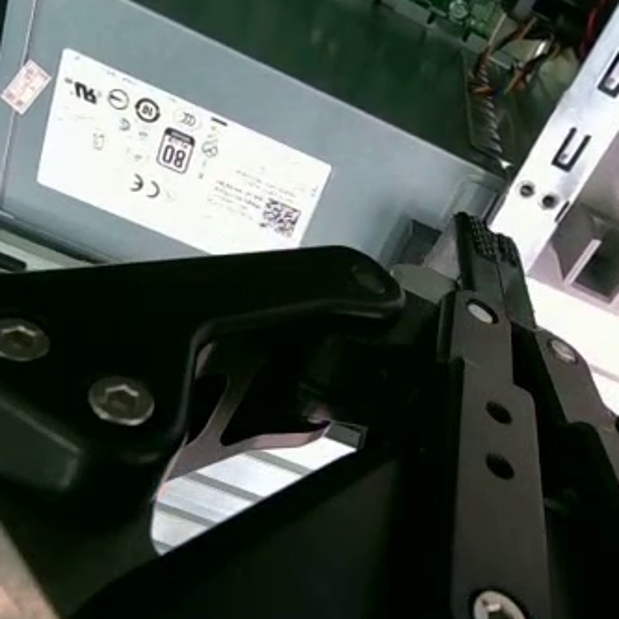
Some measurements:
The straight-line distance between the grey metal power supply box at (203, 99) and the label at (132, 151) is 2.7 cm.
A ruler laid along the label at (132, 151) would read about 7.8 cm.
